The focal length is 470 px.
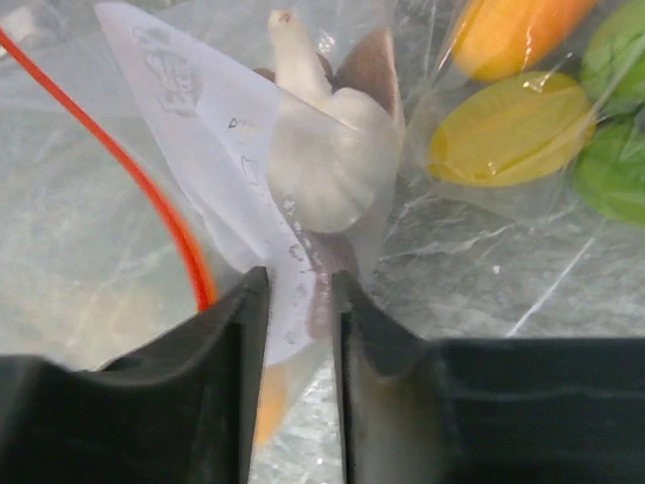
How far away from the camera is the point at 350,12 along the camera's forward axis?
13.28 inches

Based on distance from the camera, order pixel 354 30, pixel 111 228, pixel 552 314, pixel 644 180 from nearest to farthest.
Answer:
pixel 644 180 → pixel 552 314 → pixel 354 30 → pixel 111 228

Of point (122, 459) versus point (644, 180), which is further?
point (644, 180)

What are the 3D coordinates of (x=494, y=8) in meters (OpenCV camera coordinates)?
(0.095, -0.129, 0.251)

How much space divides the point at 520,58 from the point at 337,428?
0.28m

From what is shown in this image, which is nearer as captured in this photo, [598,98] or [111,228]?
[598,98]

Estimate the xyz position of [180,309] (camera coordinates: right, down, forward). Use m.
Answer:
(-0.124, 0.058, 0.406)

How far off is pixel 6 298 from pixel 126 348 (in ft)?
0.54

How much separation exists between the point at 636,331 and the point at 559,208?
88mm

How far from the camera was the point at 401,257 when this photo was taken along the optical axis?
1.108 ft

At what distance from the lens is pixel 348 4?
339 millimetres

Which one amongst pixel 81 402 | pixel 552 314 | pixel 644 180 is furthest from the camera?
pixel 552 314

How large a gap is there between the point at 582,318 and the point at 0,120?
564mm

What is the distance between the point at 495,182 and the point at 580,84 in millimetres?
70

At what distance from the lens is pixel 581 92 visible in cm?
25.2

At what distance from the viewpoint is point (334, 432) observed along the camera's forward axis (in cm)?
36.2

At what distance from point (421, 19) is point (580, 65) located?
0.12 metres

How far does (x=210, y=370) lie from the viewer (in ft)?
0.25

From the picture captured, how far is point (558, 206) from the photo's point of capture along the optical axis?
0.986 ft

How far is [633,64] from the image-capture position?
0.23 meters

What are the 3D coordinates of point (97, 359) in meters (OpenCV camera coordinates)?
(-0.214, 0.111, 0.442)

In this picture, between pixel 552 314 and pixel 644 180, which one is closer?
pixel 644 180

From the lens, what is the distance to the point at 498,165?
259 mm
